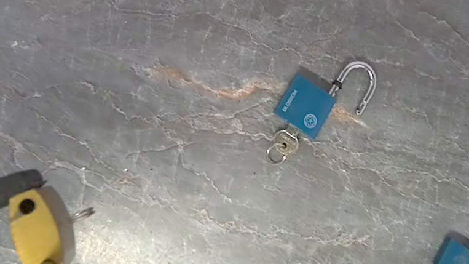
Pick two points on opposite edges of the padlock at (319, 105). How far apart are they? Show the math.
Real size: about 6.3 cm
Opposite edges: (302, 132), (348, 64)
Size in pixels = sqrt((348 - 302)^2 + (132 - 64)^2) = 82 px
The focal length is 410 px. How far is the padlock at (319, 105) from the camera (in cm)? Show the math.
Distance from the camera = focal length * real size / size in pixels = 410 * 6.3 / 82 = 31.5 cm
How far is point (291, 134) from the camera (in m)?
0.33
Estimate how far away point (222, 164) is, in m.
0.33
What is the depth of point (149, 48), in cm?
33.8
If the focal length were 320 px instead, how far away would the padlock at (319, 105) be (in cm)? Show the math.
Distance from the camera = focal length * real size / size in pixels = 320 * 6.3 / 82 = 24.6 cm
